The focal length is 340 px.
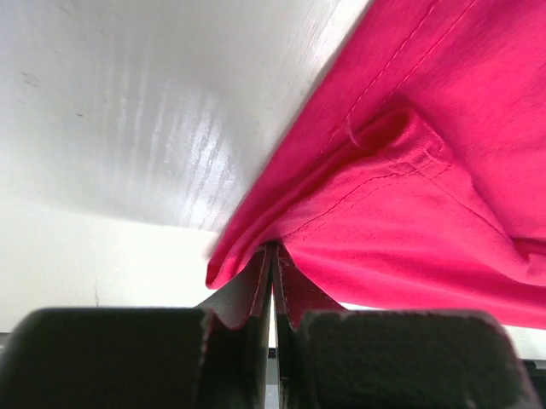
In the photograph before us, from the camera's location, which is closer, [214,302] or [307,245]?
[214,302]

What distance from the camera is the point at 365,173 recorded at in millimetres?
105

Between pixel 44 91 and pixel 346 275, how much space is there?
14.1cm

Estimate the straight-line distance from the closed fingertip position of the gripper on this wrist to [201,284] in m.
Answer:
0.06

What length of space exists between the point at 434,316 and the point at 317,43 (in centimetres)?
6.4

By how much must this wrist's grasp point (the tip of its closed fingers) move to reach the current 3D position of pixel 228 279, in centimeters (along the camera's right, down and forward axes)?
(-2.0, 1.5, 0.3)

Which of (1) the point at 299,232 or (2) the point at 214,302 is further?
(1) the point at 299,232

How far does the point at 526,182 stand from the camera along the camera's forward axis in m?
0.12

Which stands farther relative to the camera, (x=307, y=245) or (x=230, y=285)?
(x=307, y=245)

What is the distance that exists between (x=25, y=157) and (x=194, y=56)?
0.215 feet

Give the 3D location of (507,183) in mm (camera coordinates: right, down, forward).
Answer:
(82, -9, 117)

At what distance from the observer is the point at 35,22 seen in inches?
2.72

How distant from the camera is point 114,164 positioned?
4.11 inches

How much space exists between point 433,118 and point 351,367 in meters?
0.09

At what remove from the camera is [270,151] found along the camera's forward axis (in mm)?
101

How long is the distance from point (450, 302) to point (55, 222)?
21.0 cm

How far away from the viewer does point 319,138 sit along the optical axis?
0.320 ft

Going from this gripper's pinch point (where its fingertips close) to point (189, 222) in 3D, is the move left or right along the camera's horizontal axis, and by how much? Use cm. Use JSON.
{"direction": "left", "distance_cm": 3.2}

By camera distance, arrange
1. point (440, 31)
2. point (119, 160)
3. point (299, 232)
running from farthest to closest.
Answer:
1. point (299, 232)
2. point (119, 160)
3. point (440, 31)

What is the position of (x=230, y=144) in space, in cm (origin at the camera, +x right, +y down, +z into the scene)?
(-1.3, -1.9, 9.9)

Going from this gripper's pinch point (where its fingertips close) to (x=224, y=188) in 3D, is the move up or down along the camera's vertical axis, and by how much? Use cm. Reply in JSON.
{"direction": "up", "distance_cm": 2.4}

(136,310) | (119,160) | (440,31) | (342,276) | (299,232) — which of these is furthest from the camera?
(342,276)

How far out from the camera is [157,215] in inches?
5.04

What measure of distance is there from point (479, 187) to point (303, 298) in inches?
3.17

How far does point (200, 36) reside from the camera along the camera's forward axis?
72 mm

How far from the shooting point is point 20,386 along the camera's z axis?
29 millimetres

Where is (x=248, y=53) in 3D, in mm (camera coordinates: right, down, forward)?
(-6, -36, 76)
